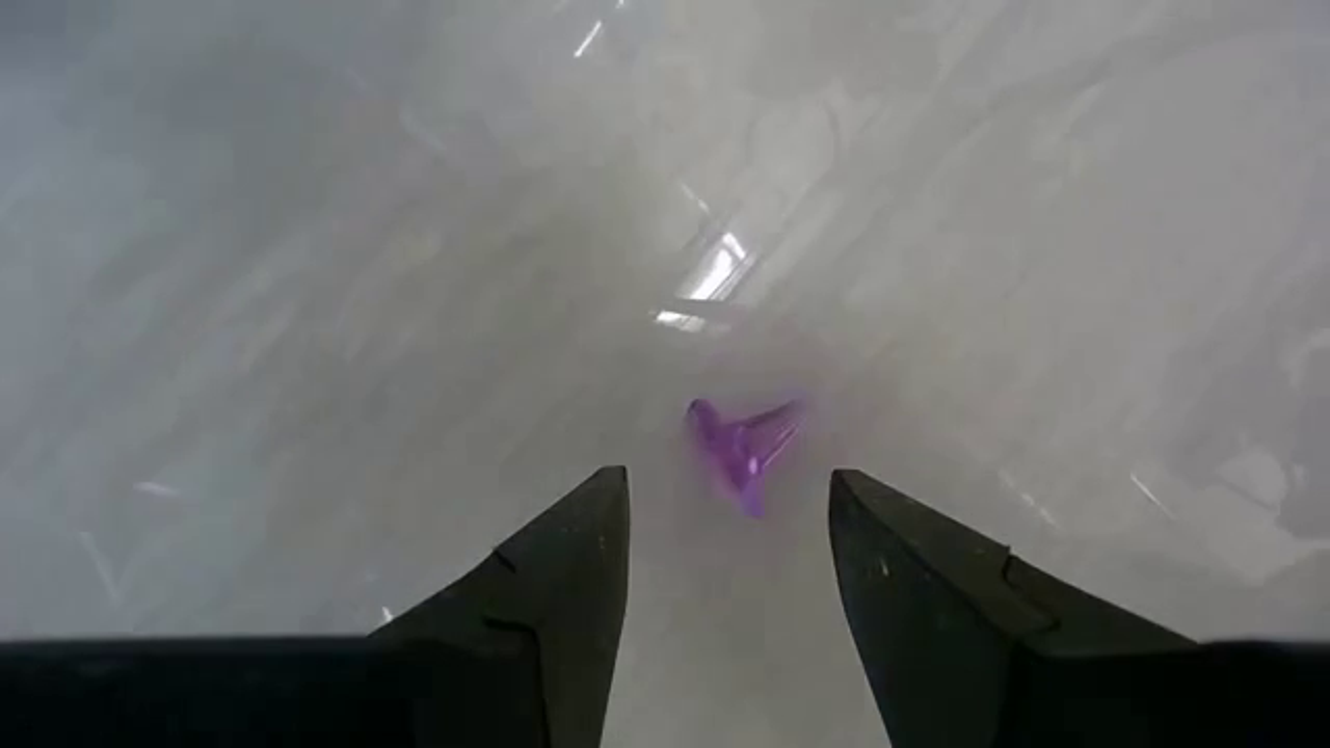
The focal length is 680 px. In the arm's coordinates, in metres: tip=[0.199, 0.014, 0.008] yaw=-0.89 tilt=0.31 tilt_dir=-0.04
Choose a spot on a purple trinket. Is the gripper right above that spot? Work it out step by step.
Purple trinket: at (740, 445)
Going straight down, the gripper lands at: (706, 471)
Offset right in the image ≈ 0.007 m
Offset up in the image ≈ 0.005 m
Image right, in the arm's axes = (cos(yaw), sin(yaw)) = (cos(-0.89), sin(-0.89)) = (0.629, -0.777)
Image up, in the arm's axes = (-sin(yaw), cos(yaw)) = (0.777, 0.629)
Move = offset right × image right + offset up × image up = 0.007 × (0.629, -0.777) + 0.005 × (0.777, 0.629) = (0.008, -0.002) m
New position = tip + move = (0.199, 0.014) + (0.008, -0.002) = (0.207, 0.012) m
Length of the move = √(0.008² + (-0.002)²) = 0.008 m
Lined up (within 0.02 m)? 0.008 < 0.02, so yes
